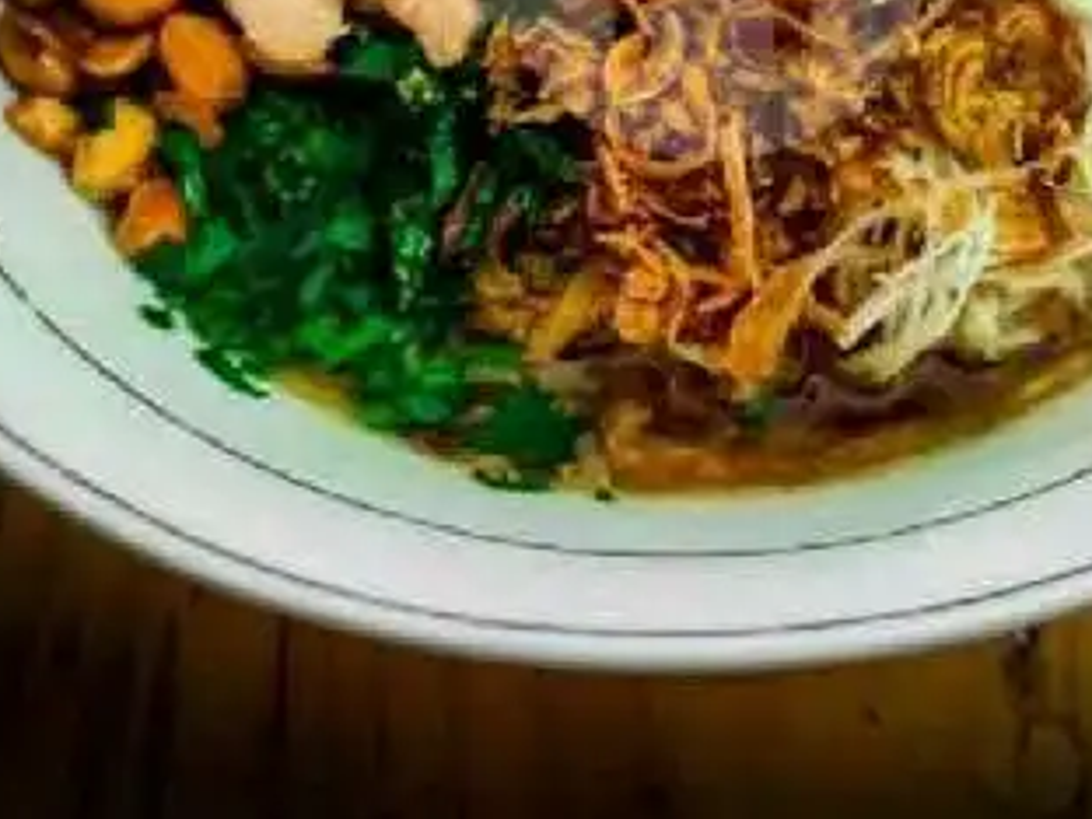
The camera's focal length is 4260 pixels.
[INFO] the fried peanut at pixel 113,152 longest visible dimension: 1.3 centimetres
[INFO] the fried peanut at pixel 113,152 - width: 0.9 centimetres
